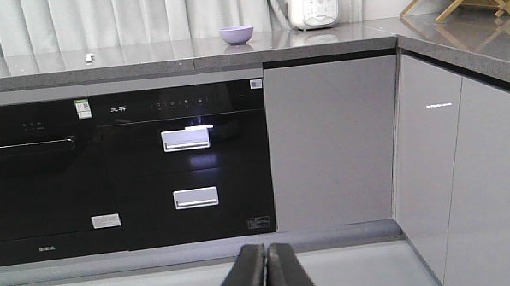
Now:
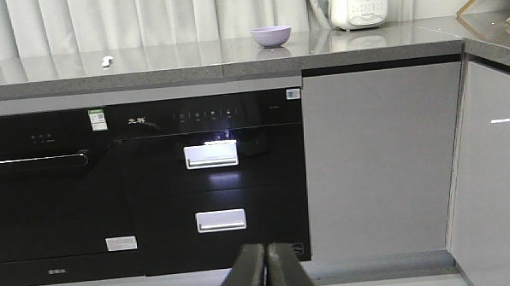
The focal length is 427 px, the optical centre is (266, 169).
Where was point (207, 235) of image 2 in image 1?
[183, 211]
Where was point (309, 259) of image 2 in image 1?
[274, 230]
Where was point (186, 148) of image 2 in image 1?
[163, 133]
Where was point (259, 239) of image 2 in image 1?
[230, 214]
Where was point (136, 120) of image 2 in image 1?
[117, 109]
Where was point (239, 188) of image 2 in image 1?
[211, 168]
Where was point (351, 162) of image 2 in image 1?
[308, 143]
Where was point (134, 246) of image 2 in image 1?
[118, 223]
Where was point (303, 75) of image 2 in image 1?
[264, 67]
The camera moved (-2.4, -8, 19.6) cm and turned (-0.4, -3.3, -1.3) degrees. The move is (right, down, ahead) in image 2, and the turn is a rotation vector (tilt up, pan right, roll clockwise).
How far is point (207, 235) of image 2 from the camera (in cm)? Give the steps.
Same point in image 1: (183, 211)
Lens distortion: small
With the camera's turn undone = (183, 211) rotated by (0.4, 3.3, 1.3) degrees = (207, 206)
Disparity in y = 206 - 235 = -29 px
Pixels from centre = 206 - 169 = 37 px
Depth = (focal length * move down - pixels from centre * move ahead) / disparity = (427 * (-8) - 37 * 19.6) / (-29) = (-3416 - 725.2) / (-29) = -4141.2 / (-29) = 142.8 cm
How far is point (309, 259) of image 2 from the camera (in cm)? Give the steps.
Same point in image 1: (274, 230)
Lens distortion: small
With the camera's turn undone = (274, 230) rotated by (0.4, 3.3, 1.3) degrees = (297, 228)
Disparity in y = 228 - 259 = -31 px
Pixels from centre = 228 - 169 = 59 px
Depth = (focal length * move down - pixels from centre * move ahead) / disparity = (427 * (-8) - 59 * 19.6) / (-31) = (-3416 - 1156.4) / (-31) = -4572.4 / (-31) = 147.5 cm
